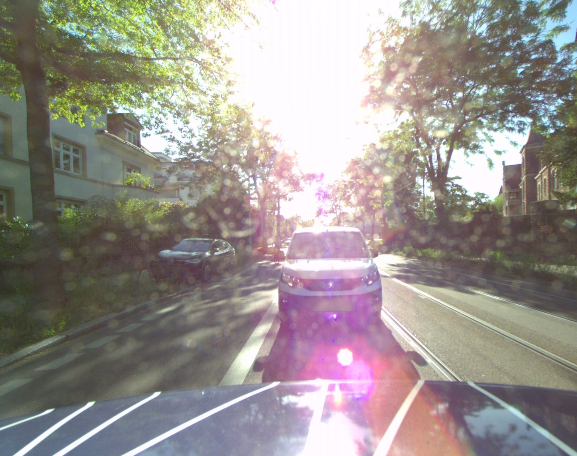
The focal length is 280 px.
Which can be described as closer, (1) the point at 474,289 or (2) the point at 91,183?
(1) the point at 474,289

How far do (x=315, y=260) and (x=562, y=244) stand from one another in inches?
449

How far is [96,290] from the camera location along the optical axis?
6.91 meters

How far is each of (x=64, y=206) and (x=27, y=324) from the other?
12.0 metres

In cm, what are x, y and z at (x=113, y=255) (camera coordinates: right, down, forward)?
(-705, 118, 1275)

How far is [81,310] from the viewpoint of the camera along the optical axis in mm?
6371

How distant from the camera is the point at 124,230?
14724mm

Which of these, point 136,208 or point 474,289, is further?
point 136,208

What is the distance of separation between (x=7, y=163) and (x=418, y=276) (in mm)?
18325

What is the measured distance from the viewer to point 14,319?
19.5 feet

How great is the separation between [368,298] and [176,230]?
2460cm

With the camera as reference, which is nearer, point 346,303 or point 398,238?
point 346,303

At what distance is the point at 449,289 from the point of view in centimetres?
814

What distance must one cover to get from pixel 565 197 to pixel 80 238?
24.8 meters

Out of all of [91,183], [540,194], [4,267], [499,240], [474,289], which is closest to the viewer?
[474,289]

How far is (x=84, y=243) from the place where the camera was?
11.2 m

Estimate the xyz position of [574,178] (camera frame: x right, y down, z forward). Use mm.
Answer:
(17077, -2952, 14594)

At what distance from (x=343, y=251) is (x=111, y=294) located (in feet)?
19.1

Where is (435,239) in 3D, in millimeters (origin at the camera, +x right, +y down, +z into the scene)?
(12706, 950, 22438)

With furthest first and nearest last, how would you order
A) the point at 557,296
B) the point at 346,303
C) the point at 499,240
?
the point at 499,240 → the point at 557,296 → the point at 346,303

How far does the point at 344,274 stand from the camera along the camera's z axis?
14.8 feet

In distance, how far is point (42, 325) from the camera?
5.60 m

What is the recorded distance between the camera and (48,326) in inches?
218
